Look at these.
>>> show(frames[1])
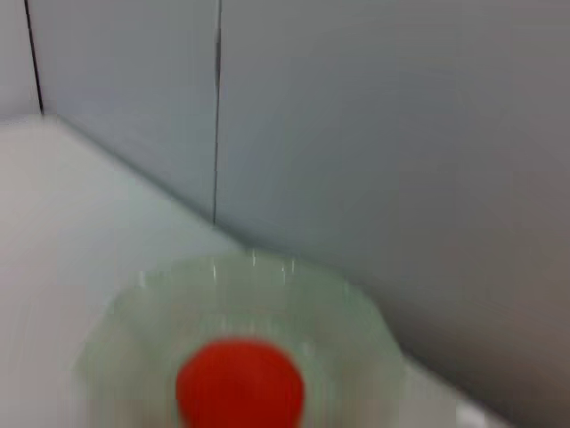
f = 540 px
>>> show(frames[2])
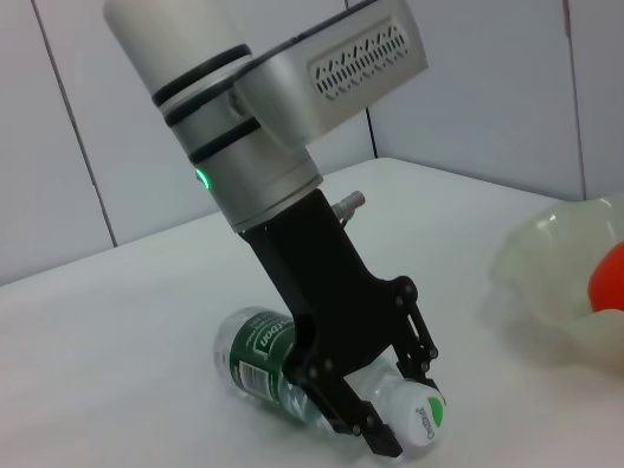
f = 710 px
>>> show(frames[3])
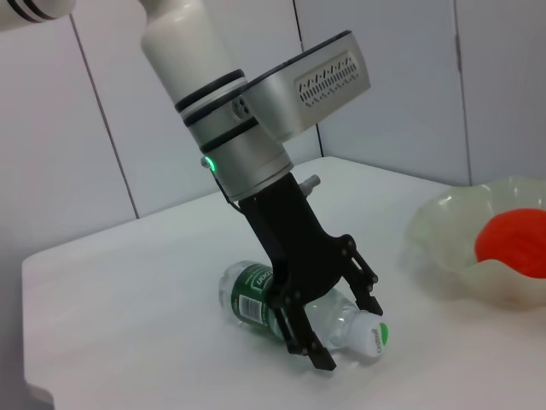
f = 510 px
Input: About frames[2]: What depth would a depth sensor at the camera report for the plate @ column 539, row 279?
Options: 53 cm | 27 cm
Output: 53 cm
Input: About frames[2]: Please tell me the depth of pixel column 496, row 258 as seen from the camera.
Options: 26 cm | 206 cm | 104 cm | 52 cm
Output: 52 cm
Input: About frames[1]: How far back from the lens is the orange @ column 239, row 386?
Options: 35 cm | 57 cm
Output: 35 cm
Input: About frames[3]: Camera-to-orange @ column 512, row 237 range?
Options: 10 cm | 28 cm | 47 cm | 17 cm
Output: 47 cm
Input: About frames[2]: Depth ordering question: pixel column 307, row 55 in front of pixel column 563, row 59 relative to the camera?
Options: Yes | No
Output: Yes
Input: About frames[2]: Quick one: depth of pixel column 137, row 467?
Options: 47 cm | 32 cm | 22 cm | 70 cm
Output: 47 cm
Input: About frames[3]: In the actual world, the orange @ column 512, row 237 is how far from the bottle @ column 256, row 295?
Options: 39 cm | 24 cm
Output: 24 cm
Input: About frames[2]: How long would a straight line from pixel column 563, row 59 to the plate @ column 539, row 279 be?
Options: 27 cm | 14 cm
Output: 27 cm
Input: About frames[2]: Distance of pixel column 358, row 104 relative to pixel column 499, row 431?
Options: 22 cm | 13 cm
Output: 22 cm
